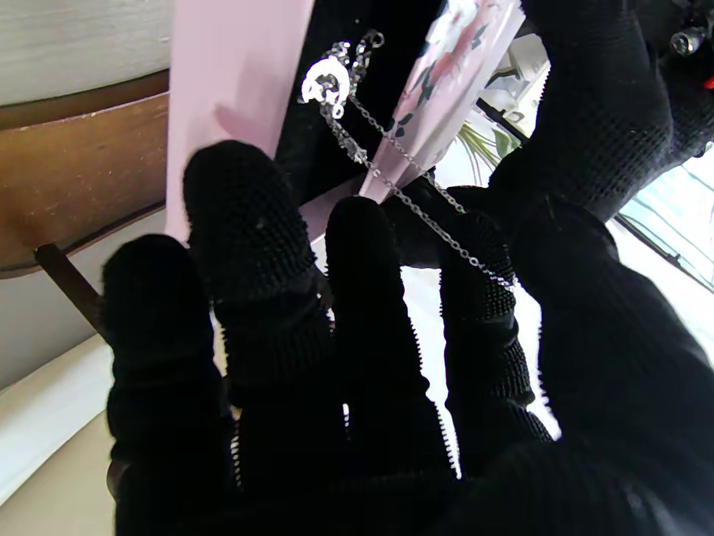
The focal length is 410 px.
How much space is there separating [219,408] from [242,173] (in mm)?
51

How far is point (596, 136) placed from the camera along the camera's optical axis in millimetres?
133

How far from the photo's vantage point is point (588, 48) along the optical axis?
119 millimetres

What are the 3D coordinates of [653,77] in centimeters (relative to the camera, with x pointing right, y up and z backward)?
(9.5, 6.1, -12.4)

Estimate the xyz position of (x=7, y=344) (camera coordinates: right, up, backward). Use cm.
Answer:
(-29.2, -6.4, -35.0)

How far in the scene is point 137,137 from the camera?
27.0 centimetres

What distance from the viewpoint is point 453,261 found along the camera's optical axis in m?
0.111

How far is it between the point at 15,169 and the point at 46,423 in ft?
0.929

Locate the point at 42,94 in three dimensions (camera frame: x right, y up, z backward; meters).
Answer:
(-0.166, 0.092, -0.219)

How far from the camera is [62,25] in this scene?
201 mm

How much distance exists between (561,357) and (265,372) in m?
0.054

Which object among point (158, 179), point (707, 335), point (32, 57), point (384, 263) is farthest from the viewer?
point (707, 335)

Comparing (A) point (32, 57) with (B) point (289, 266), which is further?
(A) point (32, 57)

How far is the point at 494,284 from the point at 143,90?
25.0cm

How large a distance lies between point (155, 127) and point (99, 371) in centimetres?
29.1

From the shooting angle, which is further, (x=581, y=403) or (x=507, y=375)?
(x=507, y=375)

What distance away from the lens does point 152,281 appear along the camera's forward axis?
0.256 feet

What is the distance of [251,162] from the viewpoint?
0.240 feet

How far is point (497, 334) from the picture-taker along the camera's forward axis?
112 mm

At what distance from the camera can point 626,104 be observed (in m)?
0.126

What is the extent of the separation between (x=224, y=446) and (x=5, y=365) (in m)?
0.397

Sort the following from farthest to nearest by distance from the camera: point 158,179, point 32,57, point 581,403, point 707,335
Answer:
point 707,335 → point 158,179 → point 32,57 → point 581,403

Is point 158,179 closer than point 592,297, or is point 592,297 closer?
point 592,297
